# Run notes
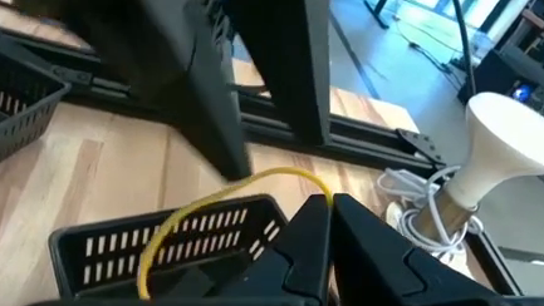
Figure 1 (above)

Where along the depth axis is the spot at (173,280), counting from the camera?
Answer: Around 29.6 centimetres
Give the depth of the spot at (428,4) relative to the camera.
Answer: Around 434.2 centimetres
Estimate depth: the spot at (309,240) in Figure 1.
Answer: Around 7.7 centimetres
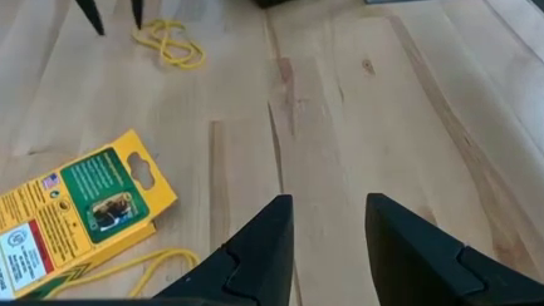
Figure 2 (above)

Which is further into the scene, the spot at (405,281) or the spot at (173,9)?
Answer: The spot at (173,9)
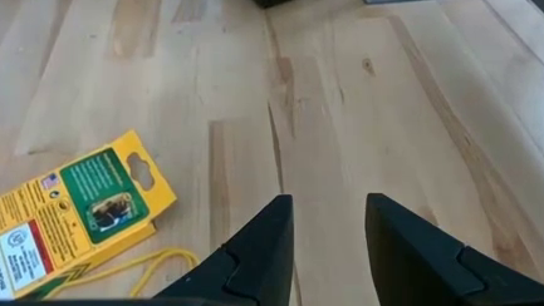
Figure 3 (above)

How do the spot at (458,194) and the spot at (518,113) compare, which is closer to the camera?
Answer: The spot at (458,194)
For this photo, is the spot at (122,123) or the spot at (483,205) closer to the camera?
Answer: The spot at (483,205)
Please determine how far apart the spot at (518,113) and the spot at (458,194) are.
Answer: Around 9.2 centimetres
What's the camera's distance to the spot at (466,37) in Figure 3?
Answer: Around 34.3 centimetres
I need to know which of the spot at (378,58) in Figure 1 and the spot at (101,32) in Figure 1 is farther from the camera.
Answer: The spot at (378,58) in Figure 1
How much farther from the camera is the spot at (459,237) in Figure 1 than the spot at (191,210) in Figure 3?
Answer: 14.7 centimetres
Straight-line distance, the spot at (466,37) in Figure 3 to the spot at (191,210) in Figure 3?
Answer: Around 27.2 centimetres
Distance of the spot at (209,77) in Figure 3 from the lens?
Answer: Around 32.4 centimetres
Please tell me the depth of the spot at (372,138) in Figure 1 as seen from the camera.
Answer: Around 54.4 centimetres
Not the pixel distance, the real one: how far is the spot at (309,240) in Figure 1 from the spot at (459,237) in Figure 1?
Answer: Around 37.2 centimetres
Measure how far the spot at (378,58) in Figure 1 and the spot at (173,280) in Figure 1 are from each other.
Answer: Around 329.6 centimetres
